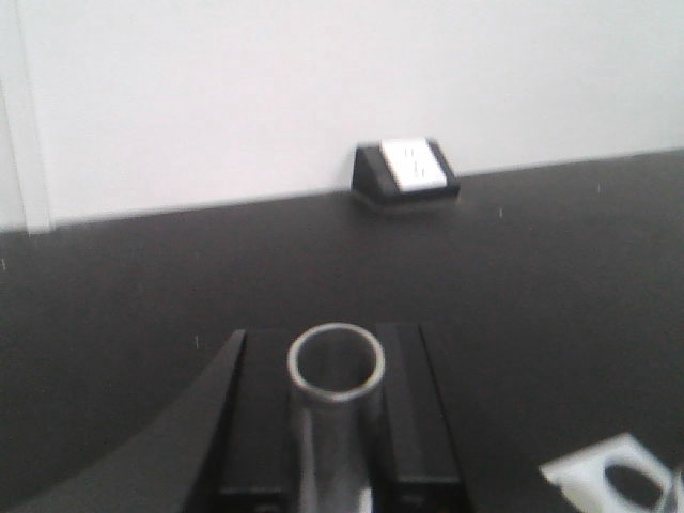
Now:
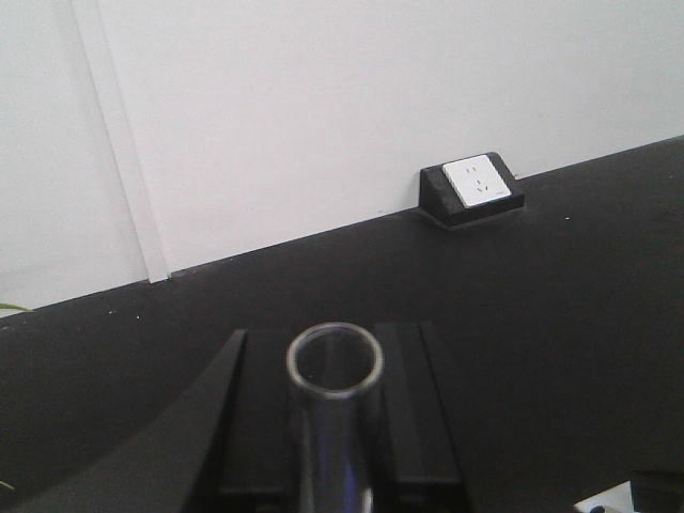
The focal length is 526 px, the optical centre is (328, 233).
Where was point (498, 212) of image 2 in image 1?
[433, 199]
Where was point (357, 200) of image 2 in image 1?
[286, 170]
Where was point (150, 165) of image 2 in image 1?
[42, 85]
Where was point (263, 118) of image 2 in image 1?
[188, 54]
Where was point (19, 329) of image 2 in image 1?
out of view
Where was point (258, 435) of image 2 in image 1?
on the gripper
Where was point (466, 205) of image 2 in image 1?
[402, 189]
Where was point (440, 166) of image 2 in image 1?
[378, 144]
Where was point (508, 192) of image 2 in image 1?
[444, 182]
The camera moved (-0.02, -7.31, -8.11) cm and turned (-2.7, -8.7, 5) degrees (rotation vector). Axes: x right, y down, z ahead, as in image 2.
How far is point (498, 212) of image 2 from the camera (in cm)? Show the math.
Match in image 1: (433, 199)
Lens distortion: small
Without the rotation = (433, 199) rotated by (2.7, 8.7, -5) degrees = (515, 159)
Shift in y = 159 - 212 = -53 px
Pixels from centre = 159 - 233 = -74 px
Depth = (focal length · move down - pixels from centre · move ahead) / shift = (526 · (-7.31) - (-74) · (-8.11)) / (-53) = (-3845.06 - 600.14) / (-53) = -4445.2 / (-53) = 83.9 cm
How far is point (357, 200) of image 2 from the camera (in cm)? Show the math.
Match in image 1: (286, 170)
Lens distortion: small
Without the rotation = (286, 170) rotated by (2.7, 8.7, -5) degrees = (359, 145)
Shift in y = 145 - 200 = -55 px
Pixels from centre = 145 - 233 = -88 px
Depth = (focal length · move down - pixels from centre · move ahead) / shift = (526 · (-7.31) - (-88) · (-8.11)) / (-55) = (-3845.06 - 713.68) / (-55) = -4558.74 / (-55) = 82.9 cm
